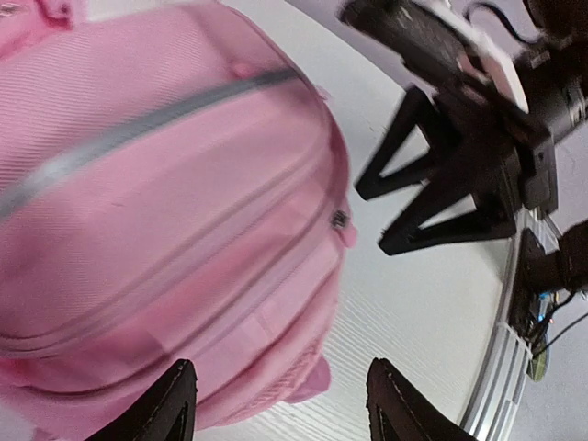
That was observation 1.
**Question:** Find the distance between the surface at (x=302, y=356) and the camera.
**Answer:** Approximately 7.2 inches.

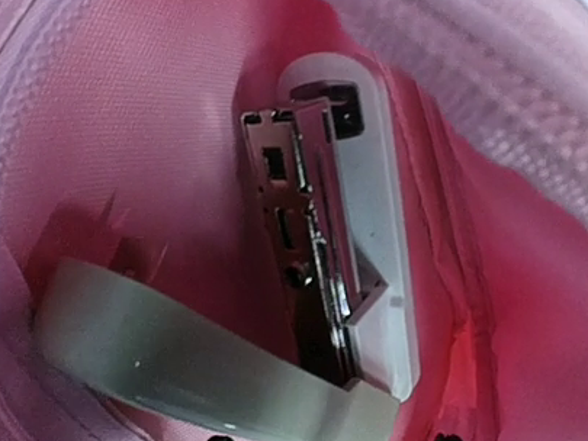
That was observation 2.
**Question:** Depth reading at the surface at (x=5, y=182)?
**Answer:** The surface at (x=5, y=182) sits about 3.3 inches away.

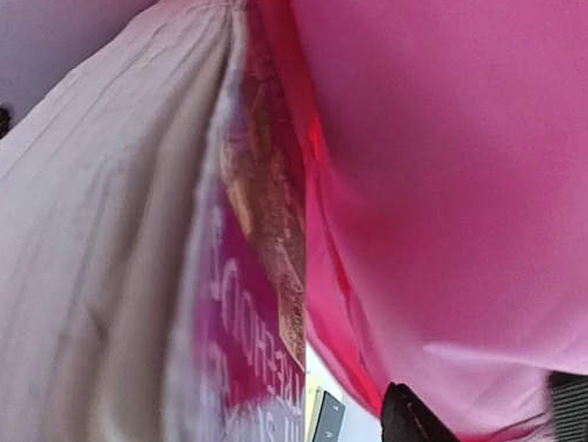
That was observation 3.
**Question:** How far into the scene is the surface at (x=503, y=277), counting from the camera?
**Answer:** About 3.4 inches from the camera.

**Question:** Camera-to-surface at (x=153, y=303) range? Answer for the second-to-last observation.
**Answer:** Looks like 3.3 inches.

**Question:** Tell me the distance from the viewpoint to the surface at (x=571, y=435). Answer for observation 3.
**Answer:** That's 2.8 inches.

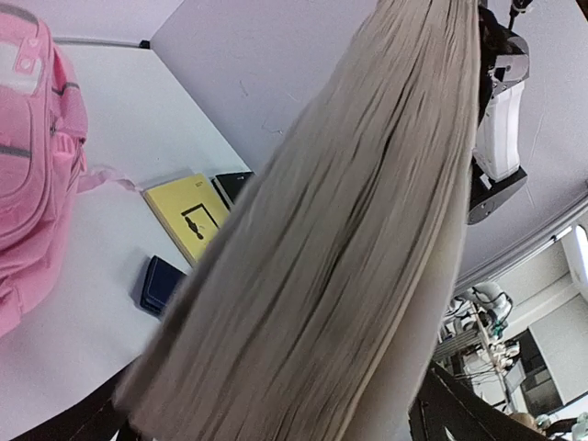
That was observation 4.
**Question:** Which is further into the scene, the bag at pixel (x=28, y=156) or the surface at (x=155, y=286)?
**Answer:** The surface at (x=155, y=286) is more distant.

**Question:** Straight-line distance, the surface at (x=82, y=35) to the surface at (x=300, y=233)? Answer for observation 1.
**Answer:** ~6.5 inches

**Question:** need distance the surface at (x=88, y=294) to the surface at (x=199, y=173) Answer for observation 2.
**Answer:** About 1.6 inches, straight-line.

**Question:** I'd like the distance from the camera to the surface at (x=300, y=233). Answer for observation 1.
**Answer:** I'd estimate 6.6 inches.

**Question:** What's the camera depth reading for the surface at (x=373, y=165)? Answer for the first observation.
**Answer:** Roughly 7.5 inches from the viewpoint.

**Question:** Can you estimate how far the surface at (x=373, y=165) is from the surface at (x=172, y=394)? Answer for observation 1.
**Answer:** Looks like 6.6 inches.

